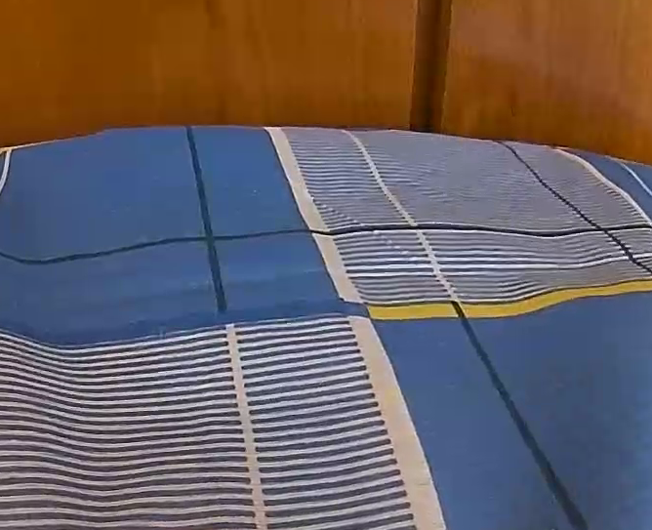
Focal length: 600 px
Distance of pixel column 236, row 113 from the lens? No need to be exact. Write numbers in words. thirty-three centimetres
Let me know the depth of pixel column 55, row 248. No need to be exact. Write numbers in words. twenty-one centimetres
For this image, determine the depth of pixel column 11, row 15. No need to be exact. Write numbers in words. twenty-seven centimetres
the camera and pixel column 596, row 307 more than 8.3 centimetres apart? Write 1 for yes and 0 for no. 1
